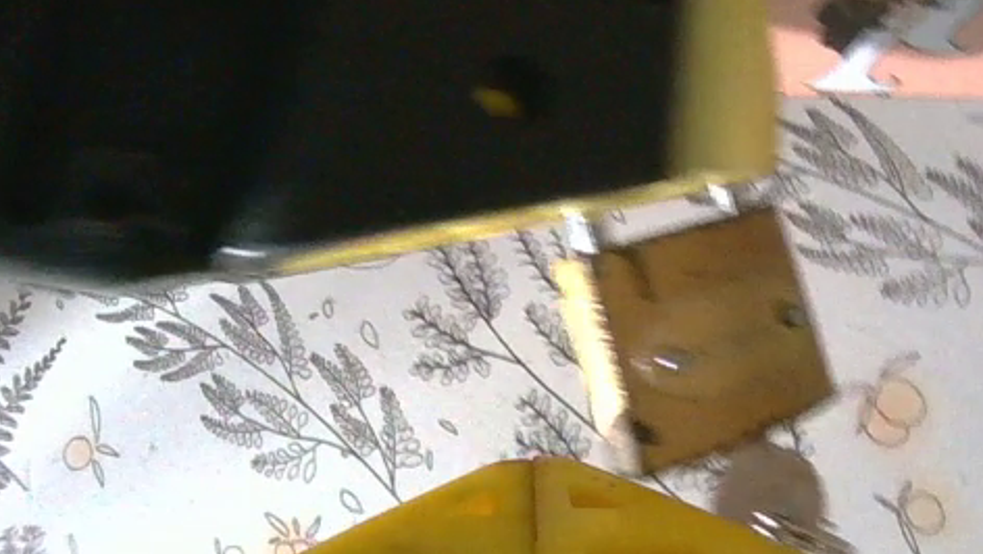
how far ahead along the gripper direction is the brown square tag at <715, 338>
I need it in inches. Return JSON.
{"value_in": 0.3}
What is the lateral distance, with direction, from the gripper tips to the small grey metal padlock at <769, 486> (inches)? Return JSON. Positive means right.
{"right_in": 1.1}
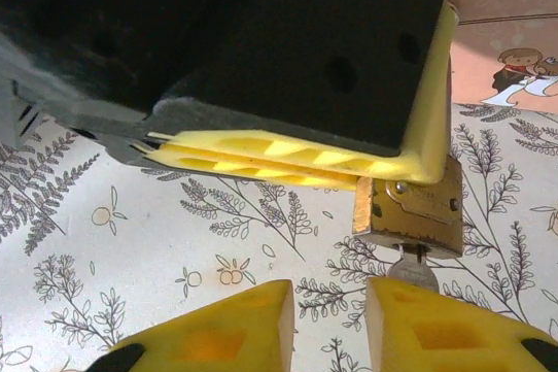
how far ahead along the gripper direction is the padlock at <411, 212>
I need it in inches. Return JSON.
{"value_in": 0.4}
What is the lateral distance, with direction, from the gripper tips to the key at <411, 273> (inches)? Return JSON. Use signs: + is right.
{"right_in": 0.8}
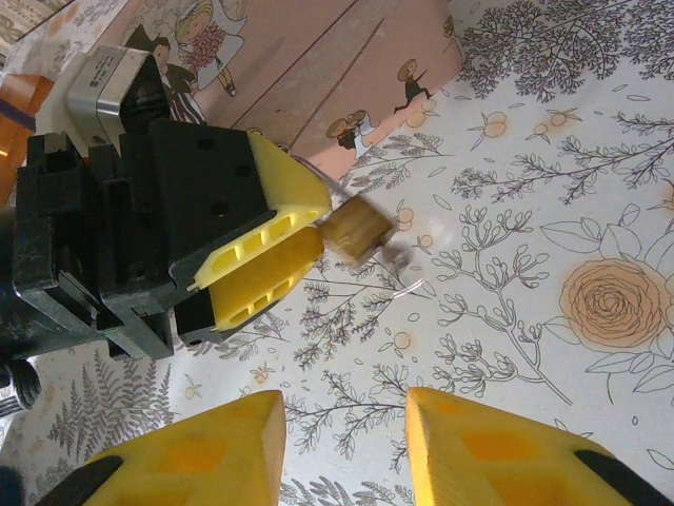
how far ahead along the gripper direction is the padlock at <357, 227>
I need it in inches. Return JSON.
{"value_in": 4.0}
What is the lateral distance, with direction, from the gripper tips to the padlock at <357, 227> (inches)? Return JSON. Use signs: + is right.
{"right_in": 0.3}
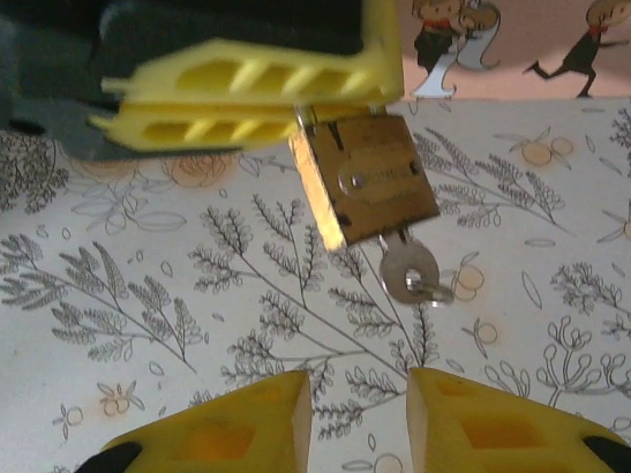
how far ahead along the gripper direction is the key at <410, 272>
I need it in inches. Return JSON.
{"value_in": 0.5}
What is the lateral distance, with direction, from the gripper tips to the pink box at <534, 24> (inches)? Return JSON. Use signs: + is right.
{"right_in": 2.0}
